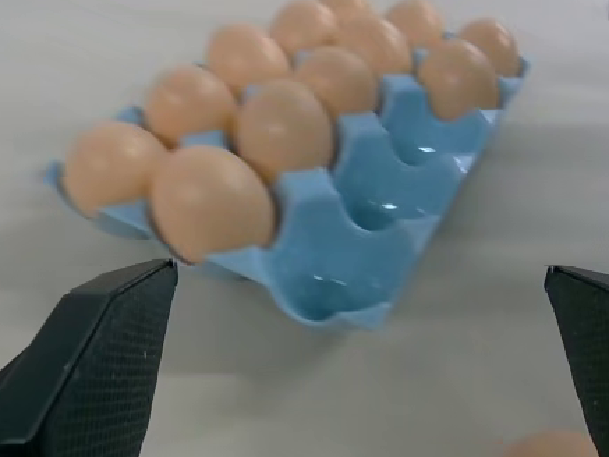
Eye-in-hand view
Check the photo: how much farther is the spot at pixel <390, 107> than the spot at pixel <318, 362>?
Around 0.067 meters, I think.
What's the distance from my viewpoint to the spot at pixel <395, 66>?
0.269 meters from the camera.
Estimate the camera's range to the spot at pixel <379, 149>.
Looks like 0.223 meters.
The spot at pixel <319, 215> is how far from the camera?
The camera is 0.194 meters from the spot at pixel <319, 215>.
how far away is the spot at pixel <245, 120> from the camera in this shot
I'd say 0.208 meters.
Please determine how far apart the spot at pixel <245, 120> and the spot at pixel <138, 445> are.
Around 0.145 meters.
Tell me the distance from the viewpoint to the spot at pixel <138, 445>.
It's roughly 0.084 meters from the lens.
